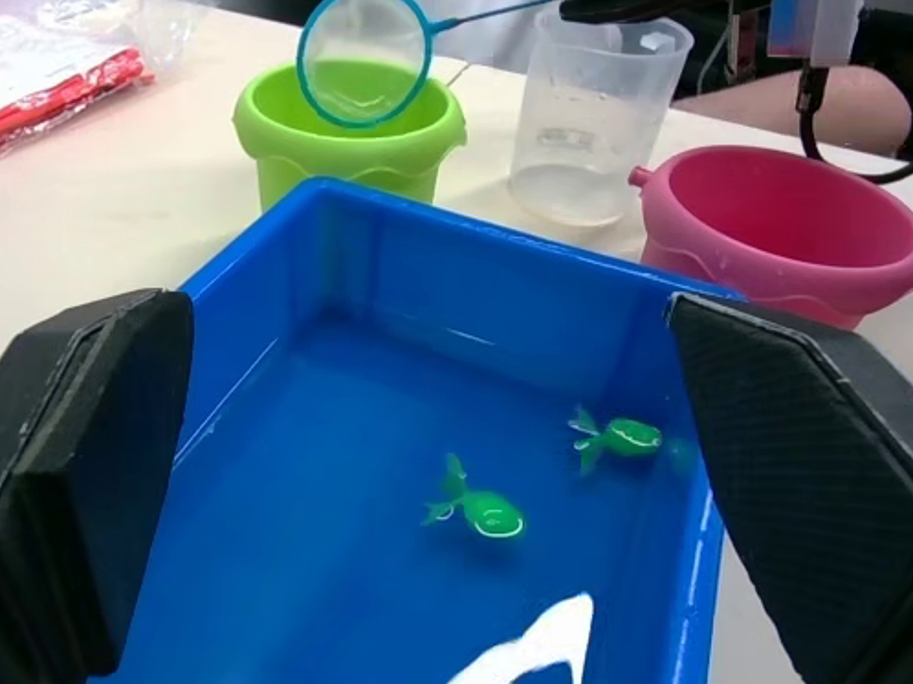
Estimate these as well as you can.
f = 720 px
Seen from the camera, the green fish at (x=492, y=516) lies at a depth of 24.7 cm.
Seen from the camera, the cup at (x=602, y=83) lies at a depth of 35.3 cm.
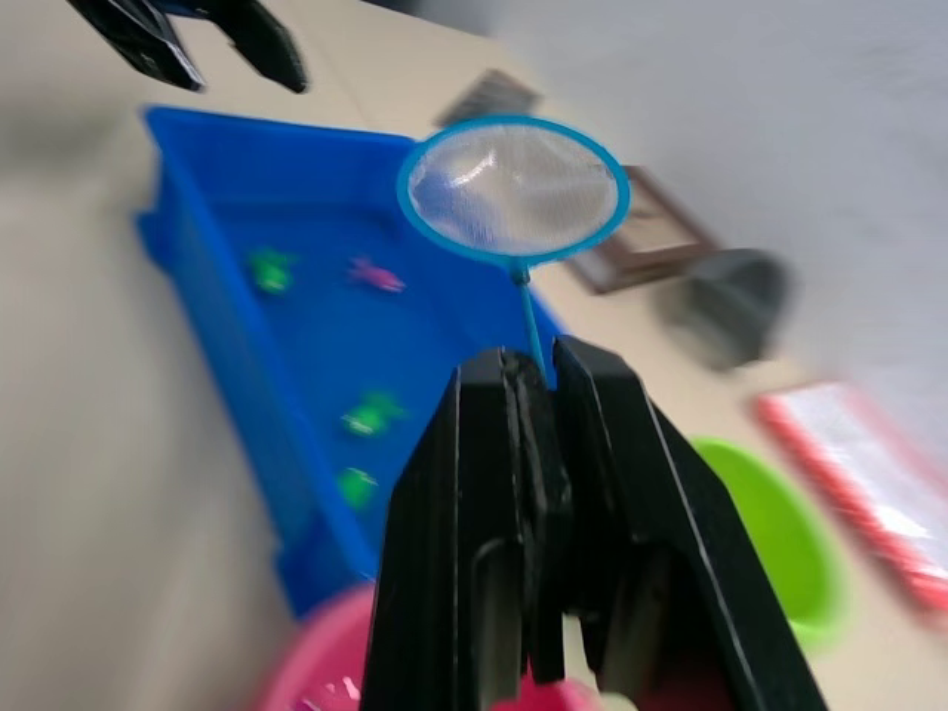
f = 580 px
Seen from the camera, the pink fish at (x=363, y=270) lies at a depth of 38.0 cm.
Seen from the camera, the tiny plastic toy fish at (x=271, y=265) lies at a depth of 34.1 cm.
